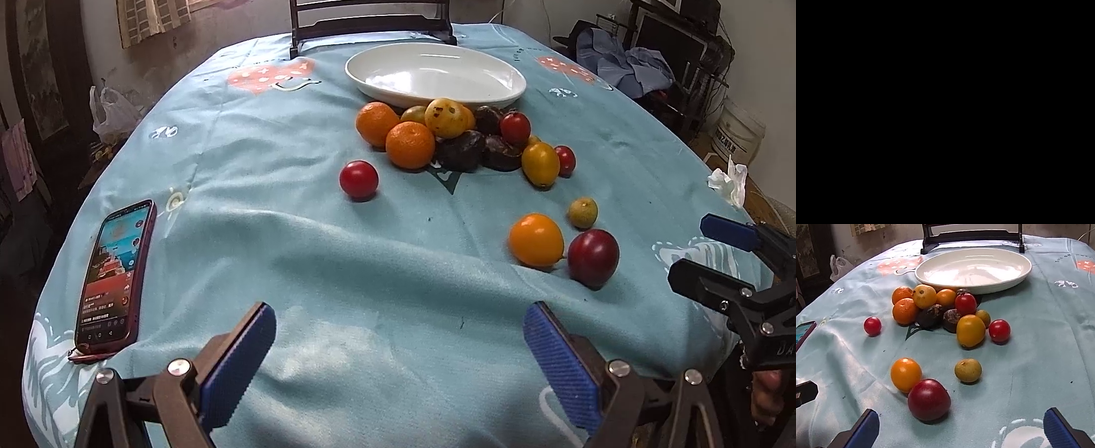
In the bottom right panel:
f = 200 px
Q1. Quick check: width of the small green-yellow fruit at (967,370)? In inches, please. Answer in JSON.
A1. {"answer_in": 1.1}

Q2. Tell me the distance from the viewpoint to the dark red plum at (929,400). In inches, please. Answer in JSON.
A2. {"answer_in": 6.5}

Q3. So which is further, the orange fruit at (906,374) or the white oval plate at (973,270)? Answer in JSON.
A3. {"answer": "white oval plate"}

